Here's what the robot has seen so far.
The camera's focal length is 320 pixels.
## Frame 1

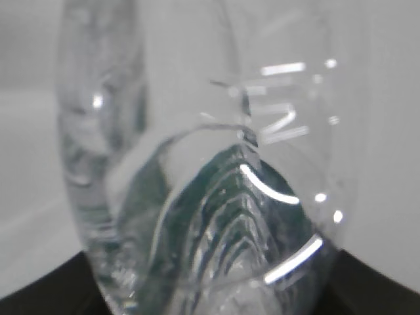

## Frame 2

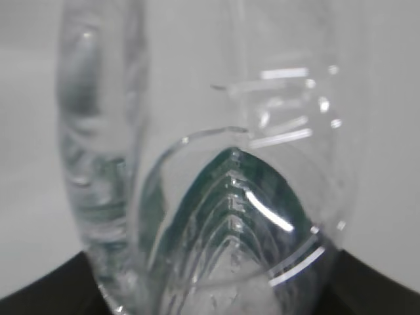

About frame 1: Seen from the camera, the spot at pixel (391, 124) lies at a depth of 370 millimeters.
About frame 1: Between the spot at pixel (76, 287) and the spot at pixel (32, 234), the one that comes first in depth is the spot at pixel (76, 287).
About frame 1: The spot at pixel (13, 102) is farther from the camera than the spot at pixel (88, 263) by 124 millimeters.
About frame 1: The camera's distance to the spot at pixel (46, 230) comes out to 229 millimeters.
